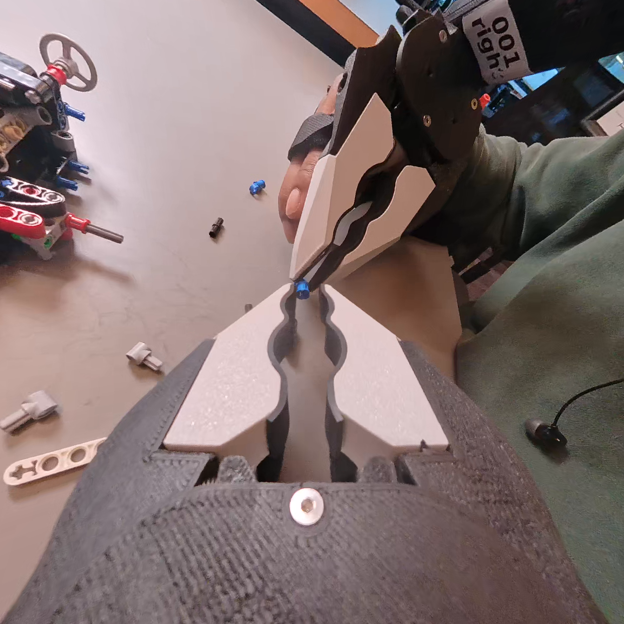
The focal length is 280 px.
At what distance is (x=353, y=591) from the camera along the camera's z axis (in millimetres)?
41

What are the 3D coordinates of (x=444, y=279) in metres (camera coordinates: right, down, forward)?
(0.148, -0.037, 0.320)

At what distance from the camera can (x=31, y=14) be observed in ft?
0.682

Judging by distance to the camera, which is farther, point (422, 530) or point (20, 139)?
point (20, 139)

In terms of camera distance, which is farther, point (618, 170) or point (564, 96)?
point (564, 96)

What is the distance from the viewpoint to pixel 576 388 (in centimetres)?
17.4

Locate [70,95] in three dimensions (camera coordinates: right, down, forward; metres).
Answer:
(-0.164, -0.146, 0.190)

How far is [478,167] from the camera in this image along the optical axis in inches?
11.12

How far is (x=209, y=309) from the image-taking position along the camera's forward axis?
166 millimetres

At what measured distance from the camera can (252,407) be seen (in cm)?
7.2

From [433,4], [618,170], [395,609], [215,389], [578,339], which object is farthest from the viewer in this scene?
[433,4]

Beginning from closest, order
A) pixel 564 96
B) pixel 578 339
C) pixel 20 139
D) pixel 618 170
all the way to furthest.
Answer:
1. pixel 20 139
2. pixel 578 339
3. pixel 618 170
4. pixel 564 96

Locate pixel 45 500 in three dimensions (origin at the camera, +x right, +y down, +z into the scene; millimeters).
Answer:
(-96, 68, 100)

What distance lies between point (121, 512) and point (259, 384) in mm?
38

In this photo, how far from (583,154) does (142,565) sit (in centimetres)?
40.2

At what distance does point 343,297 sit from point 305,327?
0.256 ft

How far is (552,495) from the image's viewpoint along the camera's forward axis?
16.2 cm

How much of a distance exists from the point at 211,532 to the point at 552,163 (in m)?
0.395

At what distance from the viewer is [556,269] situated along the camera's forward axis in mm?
218

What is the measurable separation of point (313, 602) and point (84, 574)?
3.4cm

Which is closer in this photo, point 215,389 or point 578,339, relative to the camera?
point 215,389

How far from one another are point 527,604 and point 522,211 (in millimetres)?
369

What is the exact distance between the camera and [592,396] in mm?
167
